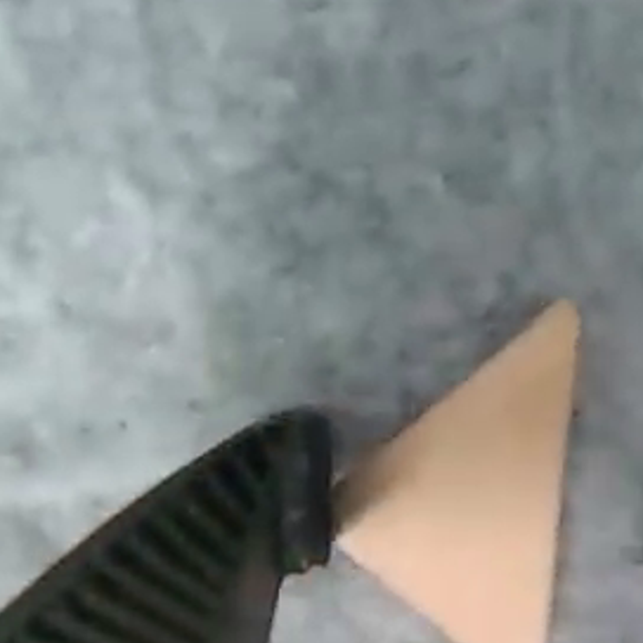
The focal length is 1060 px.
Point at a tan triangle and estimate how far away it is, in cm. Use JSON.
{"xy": [483, 516], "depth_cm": 11.3}
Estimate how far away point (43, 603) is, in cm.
9.2
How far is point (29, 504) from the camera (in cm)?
11.8
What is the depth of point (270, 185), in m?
0.10
